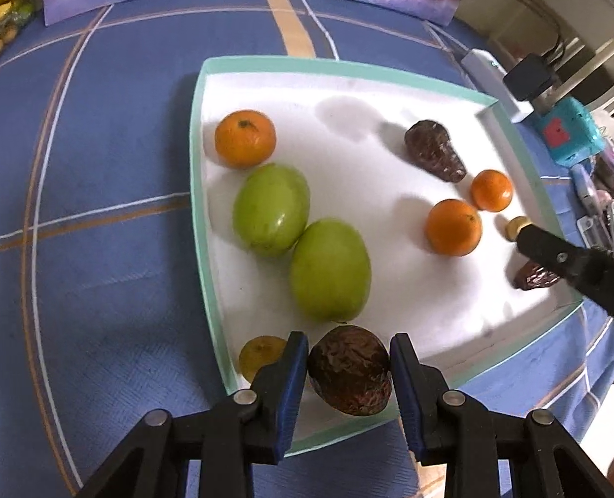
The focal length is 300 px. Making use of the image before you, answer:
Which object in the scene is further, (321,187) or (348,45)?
(348,45)

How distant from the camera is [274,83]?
20.2 cm

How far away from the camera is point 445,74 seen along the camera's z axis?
0.961 feet

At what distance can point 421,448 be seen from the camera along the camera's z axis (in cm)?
5.7

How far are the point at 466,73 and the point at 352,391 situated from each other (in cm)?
41.0

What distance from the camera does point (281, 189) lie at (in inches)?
5.54

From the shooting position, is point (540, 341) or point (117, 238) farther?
point (540, 341)

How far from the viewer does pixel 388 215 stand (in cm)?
19.5

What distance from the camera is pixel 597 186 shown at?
1.170ft

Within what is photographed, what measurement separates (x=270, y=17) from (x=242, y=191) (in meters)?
0.232

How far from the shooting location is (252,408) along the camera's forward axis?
7.0 centimetres

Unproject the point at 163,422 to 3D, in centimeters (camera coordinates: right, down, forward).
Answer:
(-3.9, 4.4, 6.2)

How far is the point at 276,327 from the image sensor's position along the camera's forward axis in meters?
0.154

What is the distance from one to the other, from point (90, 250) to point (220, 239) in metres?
0.080

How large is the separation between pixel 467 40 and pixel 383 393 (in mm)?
561

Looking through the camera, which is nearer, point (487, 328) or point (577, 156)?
point (487, 328)

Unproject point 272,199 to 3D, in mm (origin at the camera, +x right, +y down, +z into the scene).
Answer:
(-16, -23, 138)

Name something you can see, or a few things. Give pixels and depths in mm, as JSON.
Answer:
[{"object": "dark avocado", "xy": [350, 370], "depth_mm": 105}]
